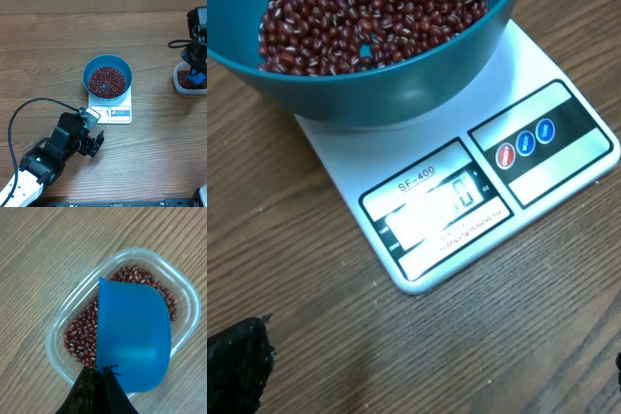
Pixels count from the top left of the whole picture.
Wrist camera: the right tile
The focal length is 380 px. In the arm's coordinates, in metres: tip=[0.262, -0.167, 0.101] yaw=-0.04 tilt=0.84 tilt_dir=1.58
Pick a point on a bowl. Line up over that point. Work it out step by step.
Bowl: pixel (384, 98)
Going straight down, the gripper lands at: (461, 350)
Offset right in the picture: about -0.030 m
Offset up in the picture: about 0.095 m
Picture right, in the arm's axes = (cos(yaw), sin(yaw)) = (cos(-0.04), sin(-0.04)) = (0.999, -0.040)
Picture up, in the arm's axes = (-sin(yaw), cos(yaw)) = (0.040, 0.999)
Move = offset right * picture right + offset up * picture up = -0.030 * (0.999, -0.040) + 0.095 * (0.040, 0.999) = (-0.026, 0.096) m
Target = tip + move = (0.262, -0.167) + (-0.026, 0.096) = (0.236, -0.071) m
Length of the move = sqrt((-0.026)^2 + 0.096^2) = 0.099 m
Lined up before the move (within 0.02 m)? 0.099 >= 0.02, so no
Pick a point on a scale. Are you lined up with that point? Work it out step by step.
Scale: pixel (555, 173)
Going straight down, the gripper lands at: (461, 350)
Offset right in the picture: about 0.053 m
Offset up in the picture: about 0.094 m
Picture right, in the arm's axes = (cos(yaw), sin(yaw)) = (cos(-0.04), sin(-0.04)) = (0.999, -0.040)
Picture up, in the arm's axes = (-sin(yaw), cos(yaw)) = (0.040, 0.999)
Move = offset right * picture right + offset up * picture up = 0.053 * (0.999, -0.040) + 0.094 * (0.040, 0.999) = (0.057, 0.092) m
Target = tip + move = (0.262, -0.167) + (0.057, 0.092) = (0.319, -0.075) m
Length of the move = sqrt(0.057^2 + 0.092^2) = 0.108 m
Lined up (within 0.02 m)? 0.108 >= 0.02, so no
